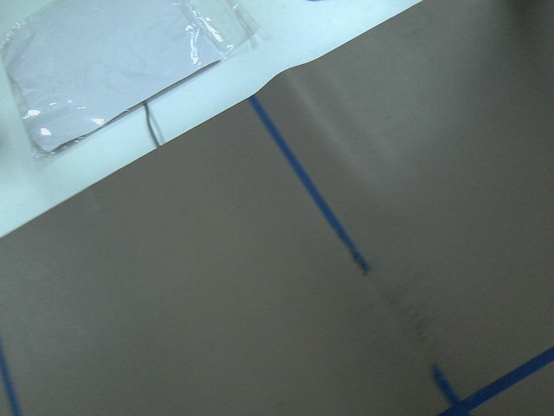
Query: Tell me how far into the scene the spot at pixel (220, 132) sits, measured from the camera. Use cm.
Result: 49.2 cm
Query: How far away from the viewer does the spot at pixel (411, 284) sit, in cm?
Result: 40.2 cm
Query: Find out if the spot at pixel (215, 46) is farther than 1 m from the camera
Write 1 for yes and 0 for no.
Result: 0
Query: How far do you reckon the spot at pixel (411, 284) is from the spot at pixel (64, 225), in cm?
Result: 40.5 cm
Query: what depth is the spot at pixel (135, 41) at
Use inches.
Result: 27.2 in
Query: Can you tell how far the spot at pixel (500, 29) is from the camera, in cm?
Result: 47.6 cm
